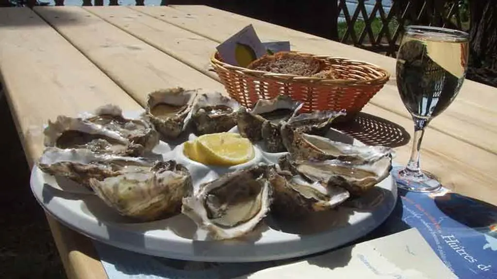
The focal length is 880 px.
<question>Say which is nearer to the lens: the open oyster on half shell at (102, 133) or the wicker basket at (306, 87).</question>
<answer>the open oyster on half shell</answer>
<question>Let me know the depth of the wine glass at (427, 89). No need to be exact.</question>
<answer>90 centimetres</answer>
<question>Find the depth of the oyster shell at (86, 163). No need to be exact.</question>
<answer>80 centimetres</answer>
